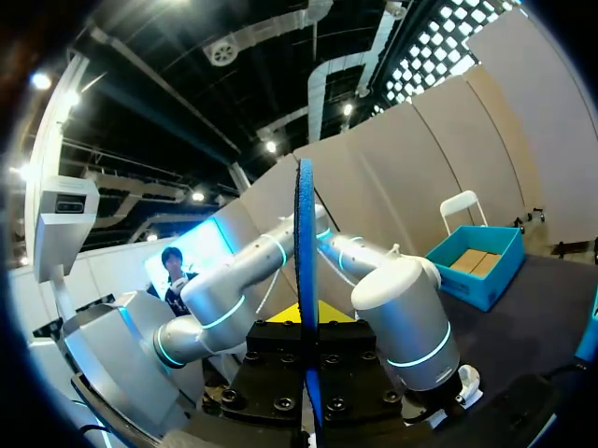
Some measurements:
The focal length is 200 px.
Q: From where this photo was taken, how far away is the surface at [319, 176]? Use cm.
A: Approximately 171.9 cm.
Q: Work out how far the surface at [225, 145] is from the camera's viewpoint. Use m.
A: Approximately 4.907 m.
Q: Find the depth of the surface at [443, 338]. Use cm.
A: Approximately 16.4 cm.
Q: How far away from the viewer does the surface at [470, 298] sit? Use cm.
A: Approximately 47.7 cm.
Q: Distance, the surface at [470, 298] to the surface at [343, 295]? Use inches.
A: Approximately 55.1 in.
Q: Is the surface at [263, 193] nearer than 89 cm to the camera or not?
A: No.
